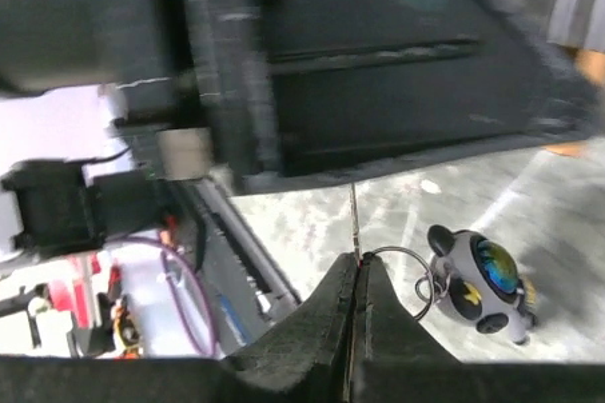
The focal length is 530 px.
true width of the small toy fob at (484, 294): 3.5 centimeters
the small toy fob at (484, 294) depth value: 15.9 centimeters
